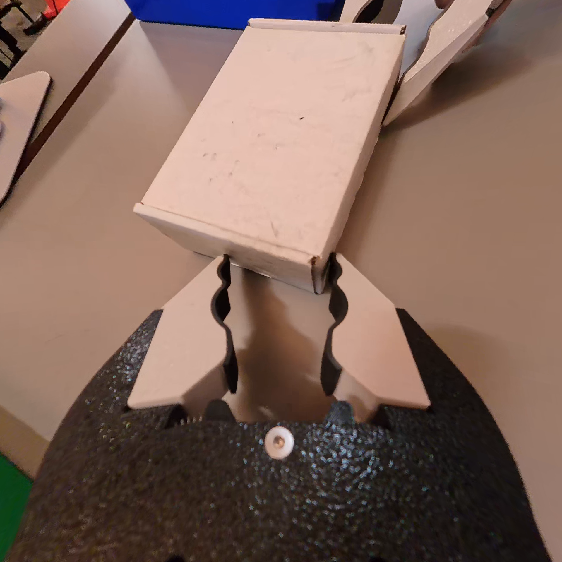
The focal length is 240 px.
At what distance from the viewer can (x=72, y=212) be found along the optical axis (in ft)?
0.736

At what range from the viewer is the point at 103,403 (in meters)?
0.061

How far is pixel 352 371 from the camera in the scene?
0.069 meters

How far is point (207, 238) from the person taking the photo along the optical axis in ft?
0.409

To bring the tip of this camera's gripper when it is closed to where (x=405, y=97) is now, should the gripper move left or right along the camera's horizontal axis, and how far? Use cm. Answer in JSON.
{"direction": "right", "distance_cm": 8.3}

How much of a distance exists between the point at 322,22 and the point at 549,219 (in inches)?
7.20

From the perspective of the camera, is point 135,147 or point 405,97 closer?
point 405,97

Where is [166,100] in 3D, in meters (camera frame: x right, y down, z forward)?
(-0.121, -0.191, 0.249)

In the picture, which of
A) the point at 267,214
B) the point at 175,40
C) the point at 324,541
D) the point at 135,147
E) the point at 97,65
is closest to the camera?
the point at 324,541

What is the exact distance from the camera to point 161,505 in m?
0.042

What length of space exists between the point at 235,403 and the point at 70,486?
0.335 feet

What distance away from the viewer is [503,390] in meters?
0.118

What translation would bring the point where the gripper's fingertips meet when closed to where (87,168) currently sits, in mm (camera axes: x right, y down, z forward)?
(-197, -100, 87)

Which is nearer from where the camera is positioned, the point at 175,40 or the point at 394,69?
the point at 394,69

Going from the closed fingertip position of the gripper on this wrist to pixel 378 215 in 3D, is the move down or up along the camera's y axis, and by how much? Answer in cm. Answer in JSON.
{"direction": "up", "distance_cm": 3.0}

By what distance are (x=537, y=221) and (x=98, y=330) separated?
0.300 meters

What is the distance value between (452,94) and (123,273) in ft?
0.952

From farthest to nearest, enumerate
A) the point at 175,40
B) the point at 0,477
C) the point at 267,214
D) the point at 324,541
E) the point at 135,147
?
the point at 175,40 → the point at 135,147 → the point at 0,477 → the point at 267,214 → the point at 324,541

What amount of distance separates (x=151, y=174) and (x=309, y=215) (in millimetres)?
184

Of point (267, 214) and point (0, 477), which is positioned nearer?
point (267, 214)

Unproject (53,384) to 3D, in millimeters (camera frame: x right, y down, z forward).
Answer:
(-165, 75, 170)

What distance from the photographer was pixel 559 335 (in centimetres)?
12.0

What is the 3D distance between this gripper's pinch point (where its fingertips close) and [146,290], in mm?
109

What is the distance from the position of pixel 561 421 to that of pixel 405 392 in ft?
0.373

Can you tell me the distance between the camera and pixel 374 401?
6.2 centimetres

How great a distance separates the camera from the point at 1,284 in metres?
0.213

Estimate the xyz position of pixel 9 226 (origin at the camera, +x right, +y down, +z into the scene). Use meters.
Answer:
(-0.271, -0.055, 0.236)
